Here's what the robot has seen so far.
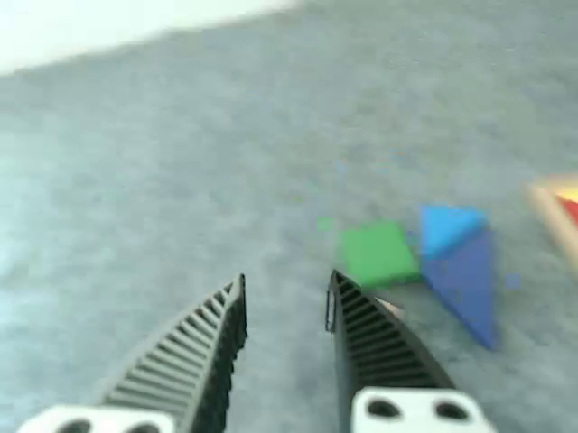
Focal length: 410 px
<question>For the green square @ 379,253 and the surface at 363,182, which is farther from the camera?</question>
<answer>The more distant is the surface at 363,182.</answer>
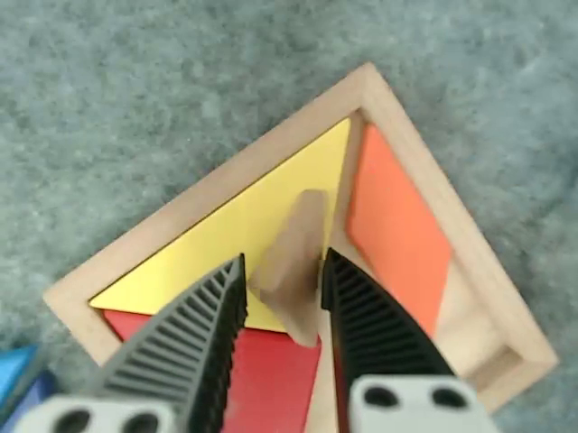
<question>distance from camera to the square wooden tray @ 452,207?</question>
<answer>Roughly 5.1 inches from the viewpoint.</answer>
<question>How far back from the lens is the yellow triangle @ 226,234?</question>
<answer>4.9 inches from the camera.</answer>
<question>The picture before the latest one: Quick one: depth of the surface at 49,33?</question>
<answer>It's roughly 18.8 inches from the lens.</answer>
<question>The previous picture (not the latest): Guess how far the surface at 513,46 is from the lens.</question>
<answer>11.1 inches, roughly.</answer>
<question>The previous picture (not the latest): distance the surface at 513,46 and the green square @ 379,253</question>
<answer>Best guess: 7.4 inches.</answer>
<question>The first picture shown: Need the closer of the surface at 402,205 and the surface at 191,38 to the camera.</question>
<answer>Pretty sure it's the surface at 402,205.</answer>
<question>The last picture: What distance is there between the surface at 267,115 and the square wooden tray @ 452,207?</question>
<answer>I'd say 2.6 inches.</answer>
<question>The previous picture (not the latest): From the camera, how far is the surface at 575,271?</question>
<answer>Looks like 7.7 inches.</answer>
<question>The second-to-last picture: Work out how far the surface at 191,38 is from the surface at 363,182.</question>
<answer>9.9 inches or so.</answer>
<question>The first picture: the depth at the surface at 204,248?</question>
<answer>The camera is 9.4 inches from the surface at 204,248.</answer>
